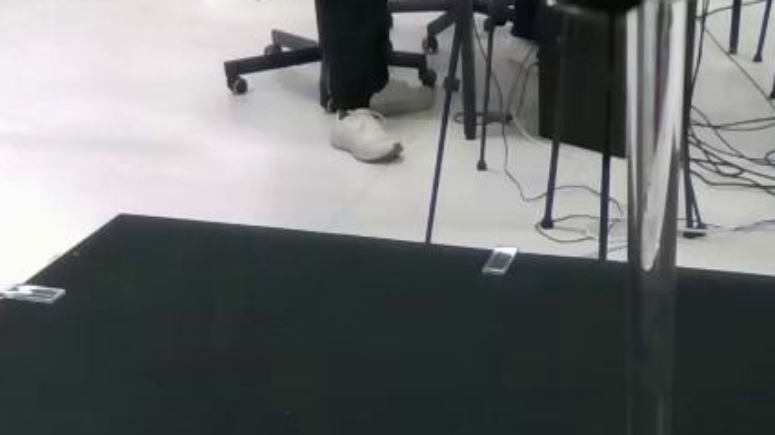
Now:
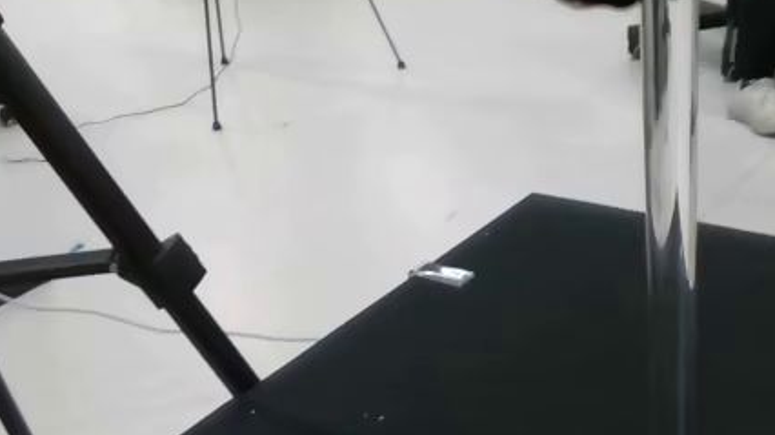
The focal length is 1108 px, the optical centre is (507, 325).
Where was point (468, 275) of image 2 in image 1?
[59, 292]
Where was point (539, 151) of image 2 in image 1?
[144, 189]
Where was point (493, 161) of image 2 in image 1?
[96, 201]
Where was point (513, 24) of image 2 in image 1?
[104, 63]
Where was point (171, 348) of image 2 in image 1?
out of view
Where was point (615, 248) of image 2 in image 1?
[204, 255]
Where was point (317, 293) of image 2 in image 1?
out of view
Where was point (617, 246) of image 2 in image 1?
[206, 254]
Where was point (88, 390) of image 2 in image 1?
out of view
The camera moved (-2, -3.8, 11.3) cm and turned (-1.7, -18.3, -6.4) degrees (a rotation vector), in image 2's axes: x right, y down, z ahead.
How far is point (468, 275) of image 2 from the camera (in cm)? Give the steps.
In image 1: (59, 292)
Lens distortion: small
Without the rotation = (59, 292) rotated by (1.7, 18.3, 6.4) degrees = (442, 235)
Parallax in y = 235 - 275 = -40 px
Pixels from centre = 235 - 325 = -90 px
Depth = (focal length × move down - pixels from centre × move ahead) / parallax = (1108 × (-3.8) - (-90) × 11.3) / (-40) = (-4210.4 - (-1017)) / (-40) = -3193.4 / (-40) = 79.8 cm
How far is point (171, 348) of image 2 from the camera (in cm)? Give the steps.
In image 1: out of view, so can't triangulate
Depth ≈ 221.4 cm
